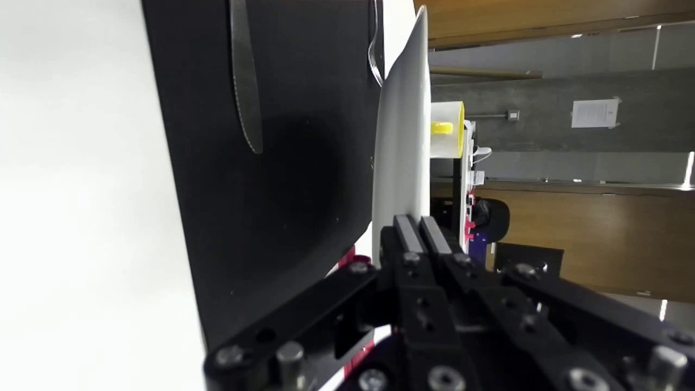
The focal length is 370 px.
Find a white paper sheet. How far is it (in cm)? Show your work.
Location: (594, 113)
Edges: (595, 100), (595, 127)
Span in the image = 127 - 100 = 27 px
Physical span ≈ 27.9 cm
Distance = focal length × physical span / span in the image = 370 × 27.9 / 27 = 382.3 cm
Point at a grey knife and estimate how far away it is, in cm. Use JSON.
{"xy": [247, 92], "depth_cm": 22.0}
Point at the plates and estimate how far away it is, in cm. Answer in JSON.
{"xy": [399, 146], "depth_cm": 19.8}
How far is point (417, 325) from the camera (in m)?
0.086
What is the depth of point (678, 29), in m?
3.372
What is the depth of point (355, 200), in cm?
40.4
